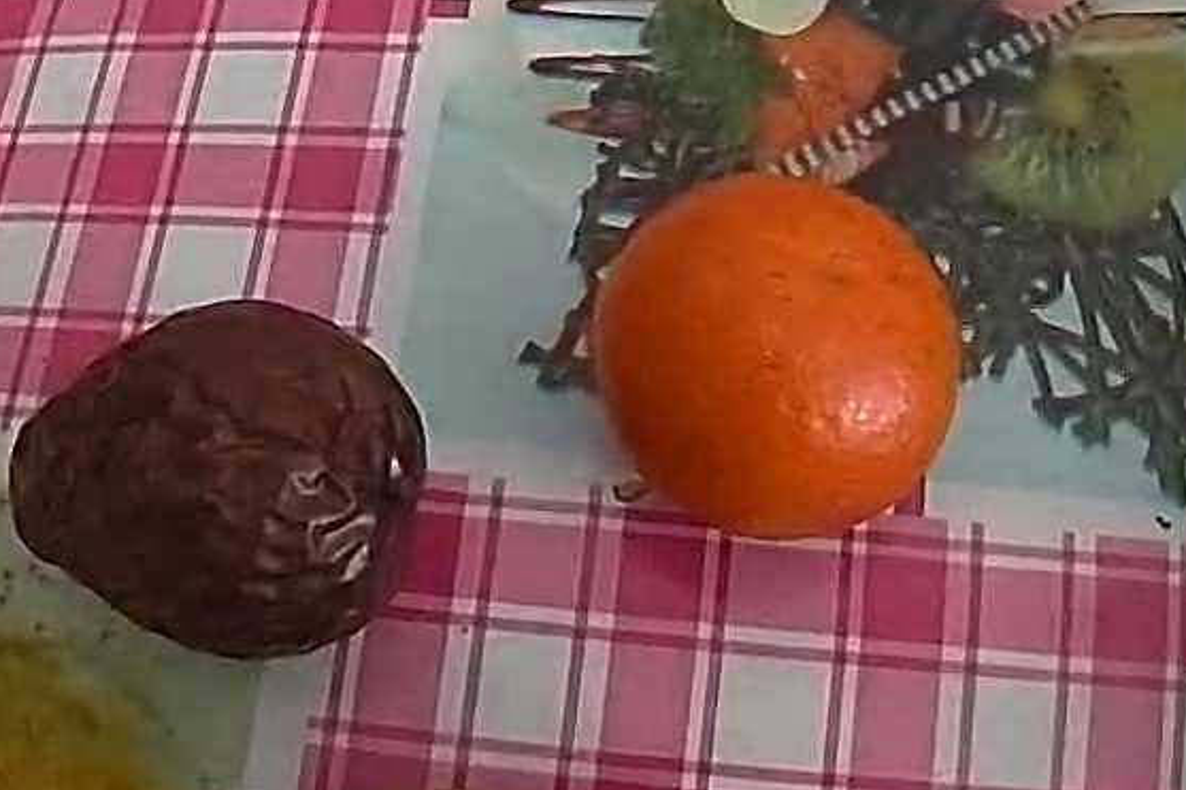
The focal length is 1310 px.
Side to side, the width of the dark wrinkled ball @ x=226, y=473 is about 3.7 centimeters.
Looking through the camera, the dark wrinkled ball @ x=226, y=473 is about 11.8 centimeters away.
